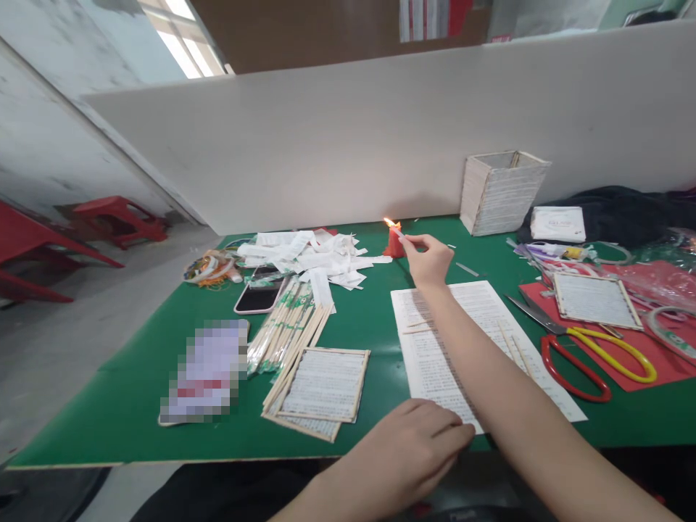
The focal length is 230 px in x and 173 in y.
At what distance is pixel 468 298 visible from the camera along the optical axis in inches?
14.93

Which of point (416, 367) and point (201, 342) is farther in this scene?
point (201, 342)

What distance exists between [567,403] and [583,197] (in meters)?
0.595

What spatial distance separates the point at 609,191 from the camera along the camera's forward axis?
1.432 feet

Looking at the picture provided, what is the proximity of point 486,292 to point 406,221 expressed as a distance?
0.346 m

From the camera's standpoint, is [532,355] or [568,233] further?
[568,233]

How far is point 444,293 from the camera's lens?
0.303m

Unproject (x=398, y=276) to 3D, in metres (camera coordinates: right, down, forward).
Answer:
(0.110, 0.043, 0.477)

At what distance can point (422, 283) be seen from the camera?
1.038 feet

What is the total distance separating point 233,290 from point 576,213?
766mm

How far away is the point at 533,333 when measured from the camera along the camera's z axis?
301 mm

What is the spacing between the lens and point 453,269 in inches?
17.44

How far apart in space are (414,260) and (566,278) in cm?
29.2

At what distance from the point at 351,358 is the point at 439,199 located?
1.684 ft

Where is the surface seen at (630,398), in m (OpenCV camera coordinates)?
(0.331, 0.217, 0.217)

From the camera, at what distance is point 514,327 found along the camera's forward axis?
0.316 metres

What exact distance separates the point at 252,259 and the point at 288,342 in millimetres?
243

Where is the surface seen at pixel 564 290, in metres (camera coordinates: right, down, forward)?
(0.370, 0.067, 0.332)

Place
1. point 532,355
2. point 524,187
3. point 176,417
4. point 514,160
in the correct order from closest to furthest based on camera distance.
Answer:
1. point 532,355
2. point 176,417
3. point 524,187
4. point 514,160

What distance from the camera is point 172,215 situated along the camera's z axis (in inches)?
106.05

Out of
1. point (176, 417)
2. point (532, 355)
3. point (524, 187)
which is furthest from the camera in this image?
point (524, 187)

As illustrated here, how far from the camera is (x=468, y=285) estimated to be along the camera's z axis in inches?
15.67
